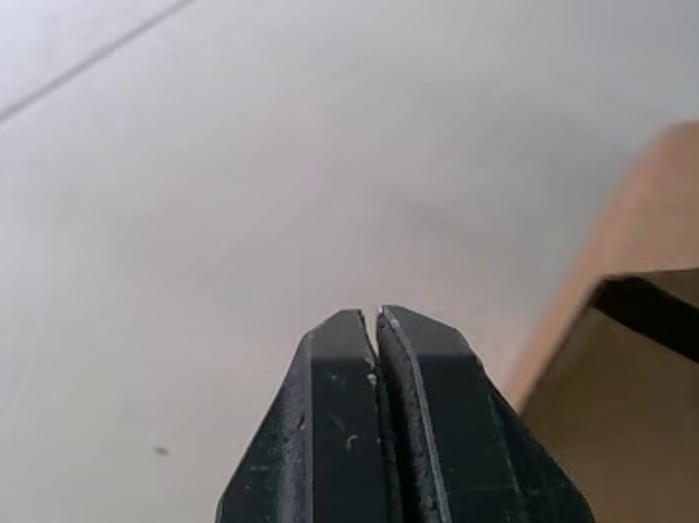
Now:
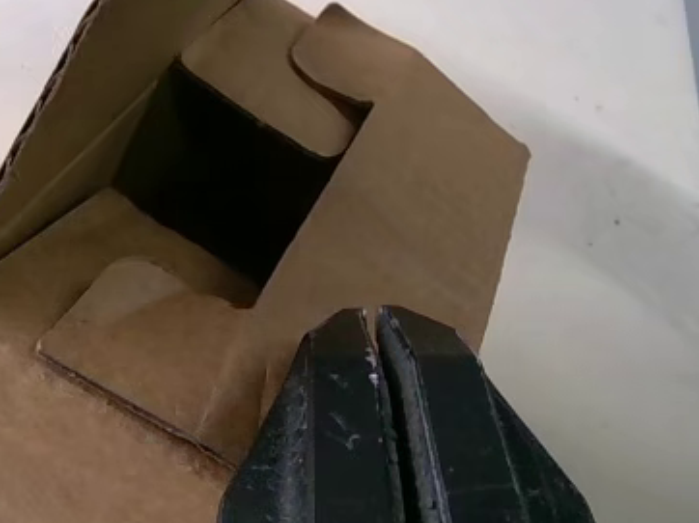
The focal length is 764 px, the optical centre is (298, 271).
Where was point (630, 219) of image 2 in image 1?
out of view
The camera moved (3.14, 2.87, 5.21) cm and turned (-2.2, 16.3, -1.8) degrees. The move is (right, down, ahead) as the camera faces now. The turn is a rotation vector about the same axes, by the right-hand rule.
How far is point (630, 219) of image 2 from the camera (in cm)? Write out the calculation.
Match in image 1: out of view, so can't triangulate
Depth by eye ≈ 29.6 cm
